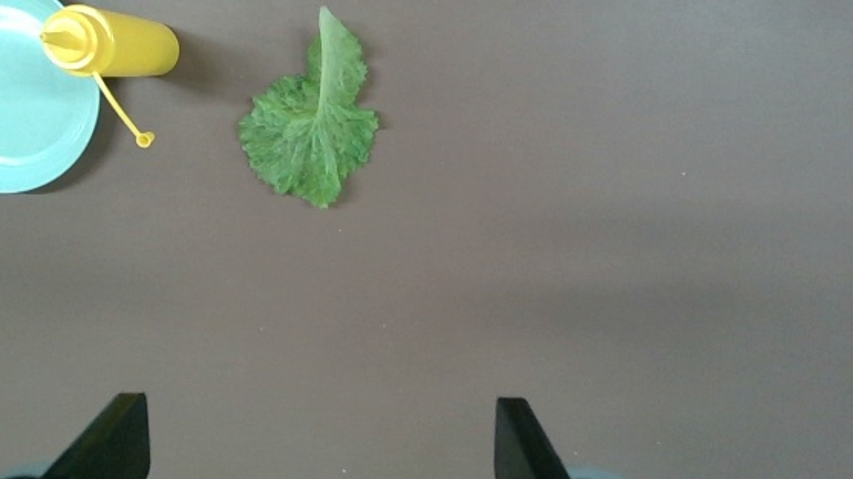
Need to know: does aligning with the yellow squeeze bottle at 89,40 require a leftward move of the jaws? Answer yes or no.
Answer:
Yes
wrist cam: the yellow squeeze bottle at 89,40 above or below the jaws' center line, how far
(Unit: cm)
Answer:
Up 13.5 cm
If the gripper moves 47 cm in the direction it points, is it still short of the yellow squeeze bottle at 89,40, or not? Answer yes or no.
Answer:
No
